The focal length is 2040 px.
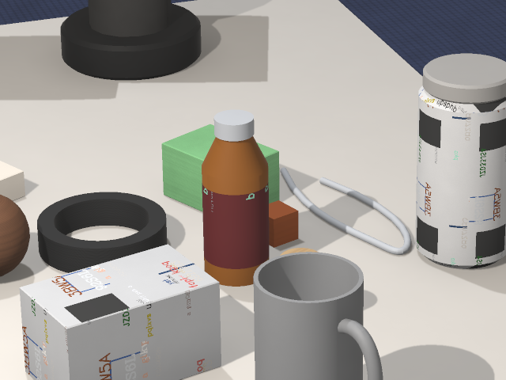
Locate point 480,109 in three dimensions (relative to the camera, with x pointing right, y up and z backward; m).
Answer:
(0.169, 0.060, -1.517)

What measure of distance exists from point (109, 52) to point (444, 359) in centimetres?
60.1

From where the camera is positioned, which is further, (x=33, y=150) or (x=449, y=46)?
(x=449, y=46)

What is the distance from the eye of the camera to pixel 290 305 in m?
1.30

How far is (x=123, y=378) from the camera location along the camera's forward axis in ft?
4.60

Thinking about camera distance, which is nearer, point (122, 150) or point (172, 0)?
point (122, 150)

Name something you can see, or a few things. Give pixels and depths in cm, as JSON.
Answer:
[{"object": "box", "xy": [123, 321], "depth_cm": 138.5}]

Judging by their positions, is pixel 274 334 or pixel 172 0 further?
pixel 172 0

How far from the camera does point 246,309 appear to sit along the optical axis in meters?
1.52

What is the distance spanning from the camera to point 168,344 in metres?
1.41

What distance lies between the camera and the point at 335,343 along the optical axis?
4.317 ft

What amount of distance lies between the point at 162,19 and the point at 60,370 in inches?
25.20

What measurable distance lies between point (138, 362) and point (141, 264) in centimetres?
7.6

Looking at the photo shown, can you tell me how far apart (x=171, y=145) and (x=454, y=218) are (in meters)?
0.26

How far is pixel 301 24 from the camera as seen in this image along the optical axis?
2.07 metres

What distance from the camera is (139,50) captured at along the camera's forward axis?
1.92 meters

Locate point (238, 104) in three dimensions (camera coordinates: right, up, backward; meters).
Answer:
(-0.014, 0.079, -1.882)

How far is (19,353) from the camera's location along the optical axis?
4.819ft
